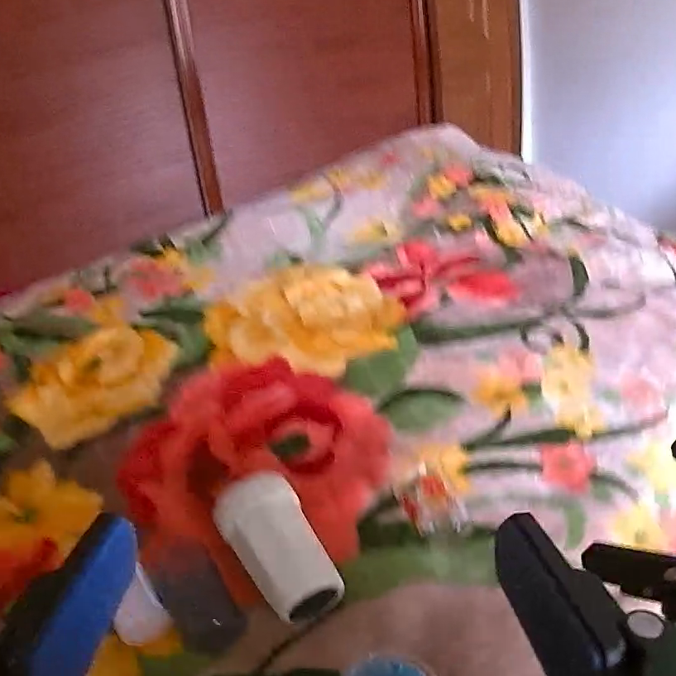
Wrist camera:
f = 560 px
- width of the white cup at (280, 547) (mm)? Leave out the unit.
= 71
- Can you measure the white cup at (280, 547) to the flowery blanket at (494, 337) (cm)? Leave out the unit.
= 49
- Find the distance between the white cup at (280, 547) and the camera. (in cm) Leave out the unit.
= 48
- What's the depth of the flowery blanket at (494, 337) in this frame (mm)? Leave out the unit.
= 816
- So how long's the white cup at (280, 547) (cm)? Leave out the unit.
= 15
